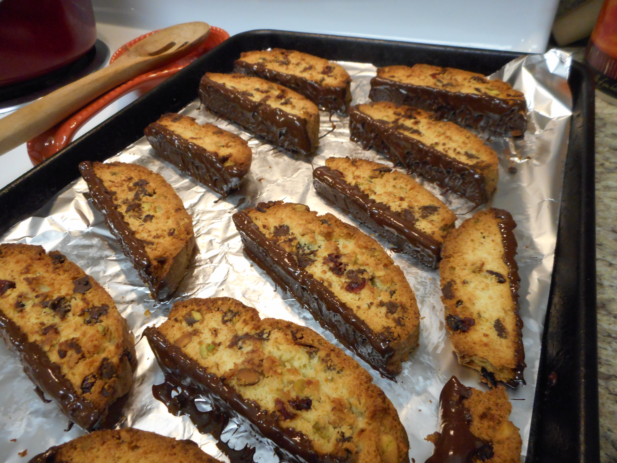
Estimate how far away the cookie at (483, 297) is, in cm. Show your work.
Opposite edges: (476, 213), (490, 386)
Physical span ≈ 8.4 cm
Span in the image = √((490 − 476)² + (386 − 213)²) = 174 px
Focal length ≈ 450 px
Depth = focal length × physical span ÷ span in the image = 450 × 8.4 ÷ 174 = 21.7 cm
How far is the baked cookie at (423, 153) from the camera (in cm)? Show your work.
Opposite edges: (350, 106), (497, 182)
Physical span ≈ 11.5 cm
Span in the image = √((497 − 350)² + (182 − 106)²) = 165 px
Depth = focal length × physical span ÷ span in the image = 450 × 11.5 ÷ 165 = 31.4 cm
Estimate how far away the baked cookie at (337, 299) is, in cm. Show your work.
Opposite edges: (234, 213), (401, 368)
Physical span ≈ 11.6 cm
Span in the image = √((401 − 234)² + (368 − 213)²) = 228 px
Depth = focal length × physical span ÷ span in the image = 450 × 11.6 ÷ 228 = 22.9 cm
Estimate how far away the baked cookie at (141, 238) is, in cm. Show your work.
Opposite edges: (83, 161), (167, 297)
Physical span ≈ 9.2 cm
Span in the image = √((167 − 83)² + (297 − 161)²) = 160 px
Depth = focal length × physical span ÷ span in the image = 450 × 9.2 ÷ 160 = 25.9 cm
